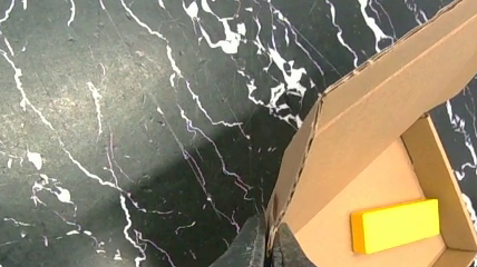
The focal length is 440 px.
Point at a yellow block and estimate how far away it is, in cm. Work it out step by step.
Pixel: (382, 228)
Edges: (391, 206), (398, 244)
Apparent span = sqrt((398 - 391)^2 + (244 - 206)^2) = 39 px
Actual span ≈ 3.0 cm
Distance from the camera = focal length * actual span / apparent span = 440 * 3.0 / 39 = 33.8 cm
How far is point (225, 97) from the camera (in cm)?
27.2
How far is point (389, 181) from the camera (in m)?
0.343
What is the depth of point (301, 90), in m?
0.306
